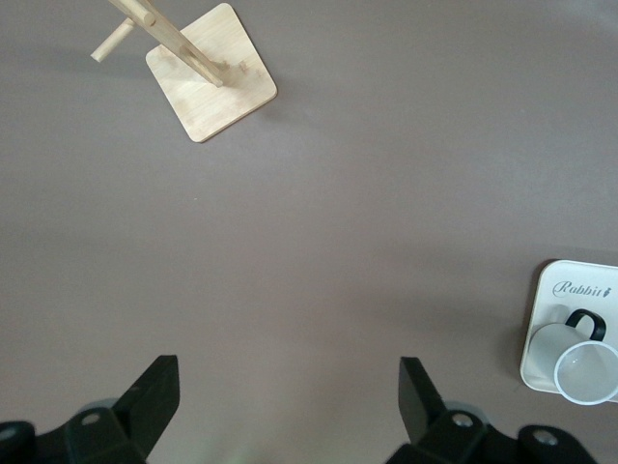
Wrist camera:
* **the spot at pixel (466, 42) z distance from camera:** 56.0 cm.
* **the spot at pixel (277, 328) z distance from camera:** 63.8 cm.
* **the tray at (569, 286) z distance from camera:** 59.4 cm.
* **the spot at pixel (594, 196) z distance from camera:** 57.6 cm.
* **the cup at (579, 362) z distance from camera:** 58.0 cm.
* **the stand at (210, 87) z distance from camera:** 59.2 cm.
